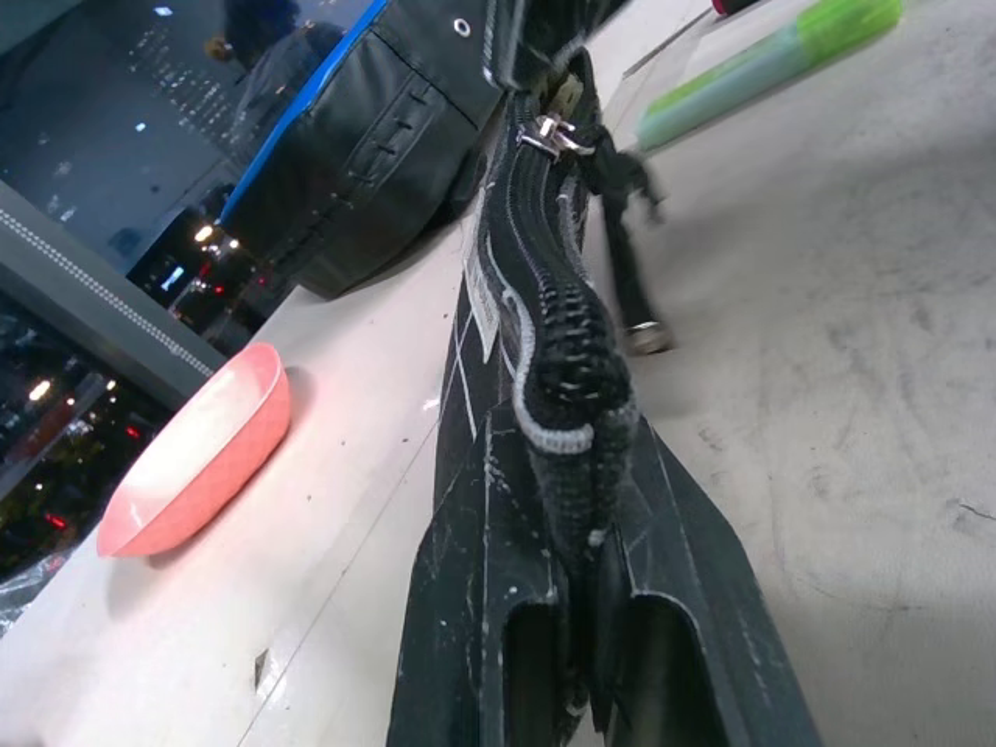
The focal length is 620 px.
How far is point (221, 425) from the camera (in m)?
0.43
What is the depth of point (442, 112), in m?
0.41
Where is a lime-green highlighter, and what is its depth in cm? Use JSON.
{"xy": [772, 61], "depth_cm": 25.8}
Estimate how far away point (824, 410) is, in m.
0.14
